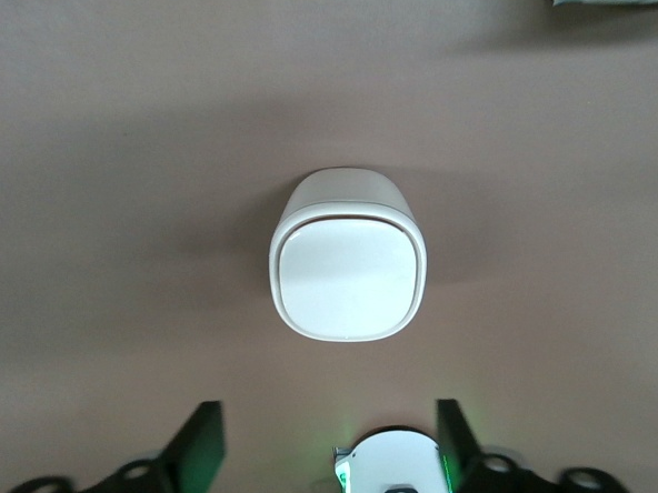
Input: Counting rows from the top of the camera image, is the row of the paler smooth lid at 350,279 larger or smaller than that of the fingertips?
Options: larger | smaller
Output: smaller
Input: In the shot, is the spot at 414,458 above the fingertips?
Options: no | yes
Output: no
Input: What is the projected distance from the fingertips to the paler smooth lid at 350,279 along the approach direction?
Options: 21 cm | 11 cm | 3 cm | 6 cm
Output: 21 cm
